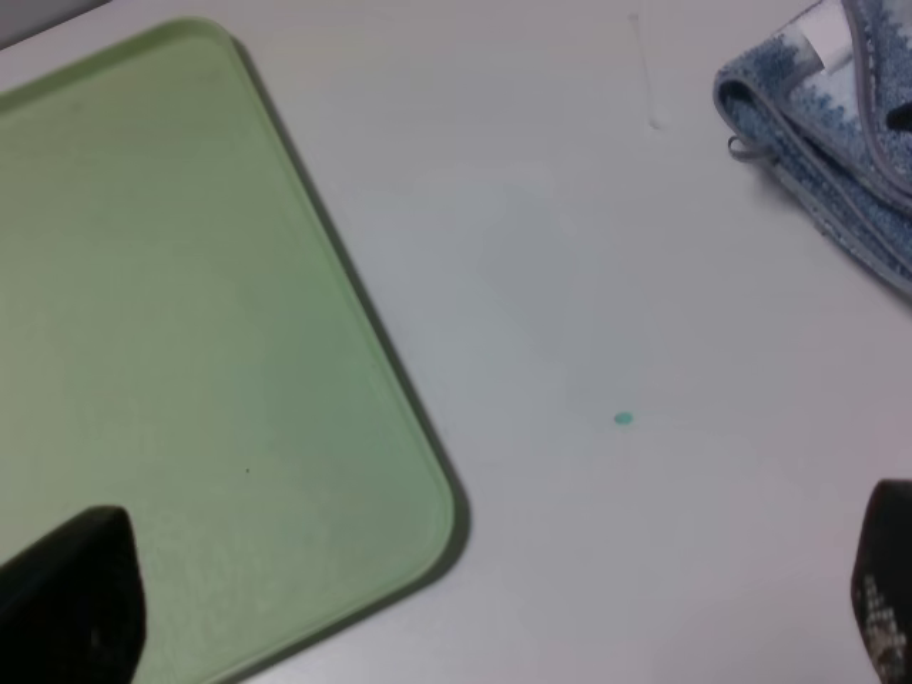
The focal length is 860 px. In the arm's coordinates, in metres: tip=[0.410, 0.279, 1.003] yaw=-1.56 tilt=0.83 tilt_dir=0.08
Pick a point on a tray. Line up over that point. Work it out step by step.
Tray: pixel (171, 358)
Spot straight below the gripper: (519, 683)
Gap right in the image ≈ -0.178 m
Gap up in the image ≈ 0.161 m
Image right, in the arm's axes = (cos(yaw), sin(yaw)) = (cos(-1.56), sin(-1.56)) = (0.011, -1.000)
Image up, in the arm's axes = (-sin(yaw), cos(yaw)) = (1.000, 0.011)
Move = gap right * image right + gap up * image up = -0.178 * (0.011, -1.000) + 0.161 * (1.000, 0.011) = (0.159, 0.180) m
Target = tip + move = (0.410, 0.279) + (0.159, 0.180) = (0.569, 0.459) m
Distance to move = sqrt(0.159^2 + 0.180^2) = 0.240 m
Already lined up (within 0.02 m)? 0.240 >= 0.02, so no
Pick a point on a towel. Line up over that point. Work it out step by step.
Towel: pixel (841, 157)
Spot straight below the gripper: (519, 683)
Gap right in the image ≈ 0.159 m
Gap up in the image ≈ 0.227 m
Image right, in the arm's axes = (cos(yaw), sin(yaw)) = (cos(-1.56), sin(-1.56)) = (0.011, -1.000)
Image up, in the arm's axes = (-sin(yaw), cos(yaw)) = (1.000, 0.011)
Move = gap right * image right + gap up * image up = 0.159 * (0.011, -1.000) + 0.227 * (1.000, 0.011) = (0.229, -0.157) m
Target = tip + move = (0.410, 0.279) + (0.229, -0.157) = (0.639, 0.122) m
Distance to move = sqrt(0.229^2 + (-0.157)^2) = 0.278 m
Already lined up (within 0.02 m)? 0.278 >= 0.02, so no
